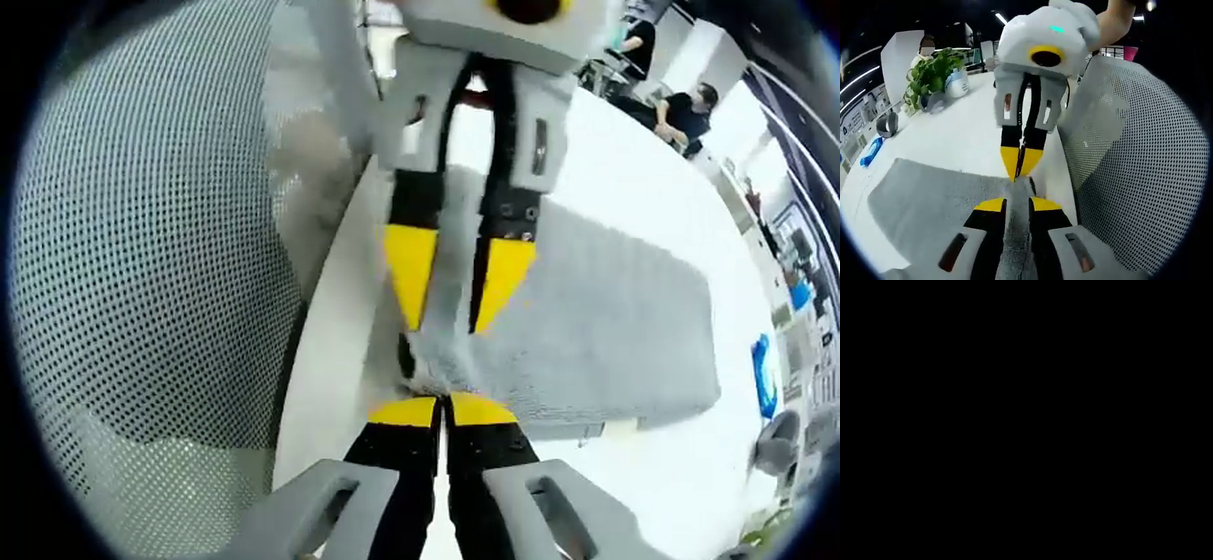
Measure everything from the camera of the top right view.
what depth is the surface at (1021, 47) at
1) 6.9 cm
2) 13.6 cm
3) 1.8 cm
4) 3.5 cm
1
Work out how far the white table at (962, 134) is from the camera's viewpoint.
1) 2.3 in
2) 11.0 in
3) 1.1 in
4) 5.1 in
2
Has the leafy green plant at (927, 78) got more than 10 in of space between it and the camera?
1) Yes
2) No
1
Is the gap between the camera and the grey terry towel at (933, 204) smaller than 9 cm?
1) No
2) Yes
1
